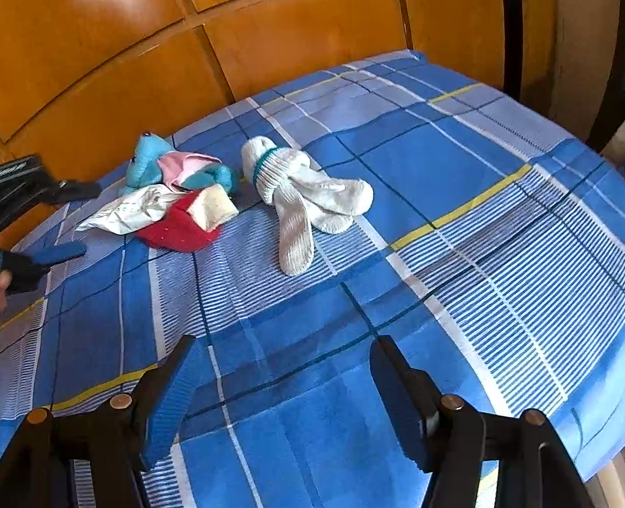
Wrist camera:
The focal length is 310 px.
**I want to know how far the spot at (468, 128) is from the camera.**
The camera's distance to the spot at (468, 128) comes out to 28.2 cm.

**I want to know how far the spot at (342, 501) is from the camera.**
The camera's distance to the spot at (342, 501) comes out to 11.6 cm.

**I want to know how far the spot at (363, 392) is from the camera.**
The camera's distance to the spot at (363, 392) comes out to 15.2 cm.

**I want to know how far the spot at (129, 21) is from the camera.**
The camera's distance to the spot at (129, 21) comes out to 30.0 cm.

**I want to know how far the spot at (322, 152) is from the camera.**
The camera's distance to the spot at (322, 152) comes out to 30.1 cm.

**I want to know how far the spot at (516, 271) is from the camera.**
The camera's distance to the spot at (516, 271) comes out to 17.2 cm.

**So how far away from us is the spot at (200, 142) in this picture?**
The camera is separated from the spot at (200, 142) by 38.4 cm.

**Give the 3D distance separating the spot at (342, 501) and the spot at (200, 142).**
In the real scene, the spot at (342, 501) and the spot at (200, 142) are separated by 41.9 cm, point to point.

